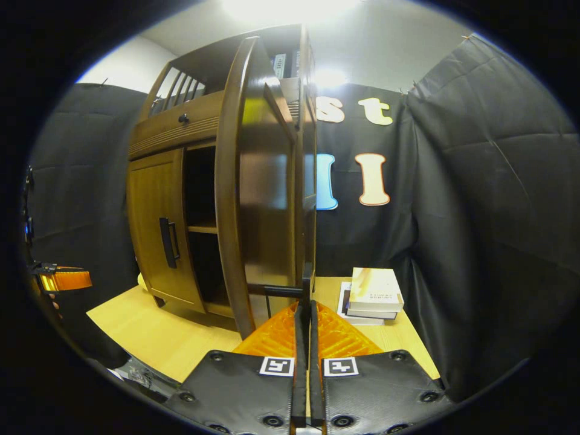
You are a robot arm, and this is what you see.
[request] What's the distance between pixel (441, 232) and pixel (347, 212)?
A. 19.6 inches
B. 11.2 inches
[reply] A
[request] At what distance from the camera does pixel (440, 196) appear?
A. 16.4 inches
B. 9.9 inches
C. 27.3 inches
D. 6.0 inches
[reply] C
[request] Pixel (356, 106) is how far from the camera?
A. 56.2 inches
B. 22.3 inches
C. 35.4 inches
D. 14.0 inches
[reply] C
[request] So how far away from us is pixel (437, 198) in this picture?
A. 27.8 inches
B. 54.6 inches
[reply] A
